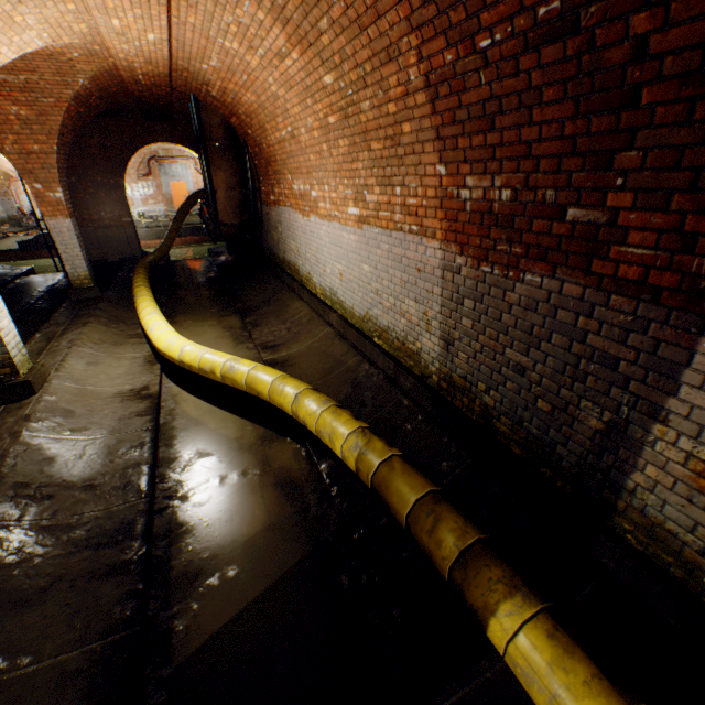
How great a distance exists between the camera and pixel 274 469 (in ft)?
13.1

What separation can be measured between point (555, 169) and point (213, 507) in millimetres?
4038

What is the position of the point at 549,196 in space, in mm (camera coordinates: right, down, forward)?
(1269, -1006, 2275)

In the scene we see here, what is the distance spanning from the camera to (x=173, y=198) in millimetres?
25156

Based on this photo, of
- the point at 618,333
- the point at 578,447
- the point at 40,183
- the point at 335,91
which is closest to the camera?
the point at 618,333

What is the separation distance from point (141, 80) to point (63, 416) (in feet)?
21.6

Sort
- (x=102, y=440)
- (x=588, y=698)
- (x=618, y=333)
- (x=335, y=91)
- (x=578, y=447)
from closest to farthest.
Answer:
(x=588, y=698)
(x=618, y=333)
(x=578, y=447)
(x=335, y=91)
(x=102, y=440)

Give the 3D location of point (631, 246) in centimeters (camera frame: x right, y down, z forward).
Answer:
(153, -58, 193)

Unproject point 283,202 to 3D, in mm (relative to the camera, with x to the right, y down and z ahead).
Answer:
(-1596, -3486, 8172)

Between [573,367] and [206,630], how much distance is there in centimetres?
324

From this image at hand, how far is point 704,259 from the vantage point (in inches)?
65.6

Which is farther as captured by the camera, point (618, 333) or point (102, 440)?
point (102, 440)

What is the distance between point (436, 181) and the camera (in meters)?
3.20

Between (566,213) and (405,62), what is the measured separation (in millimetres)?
1838

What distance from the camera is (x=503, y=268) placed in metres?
2.78

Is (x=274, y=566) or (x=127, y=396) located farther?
(x=127, y=396)

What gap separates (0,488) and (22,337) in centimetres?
543

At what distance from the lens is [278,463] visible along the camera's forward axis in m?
4.09

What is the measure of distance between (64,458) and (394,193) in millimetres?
4672

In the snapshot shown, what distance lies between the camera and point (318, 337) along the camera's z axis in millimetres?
6426

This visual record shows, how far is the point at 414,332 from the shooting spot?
4.21 metres

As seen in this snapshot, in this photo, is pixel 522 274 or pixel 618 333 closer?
pixel 618 333

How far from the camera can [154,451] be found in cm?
417
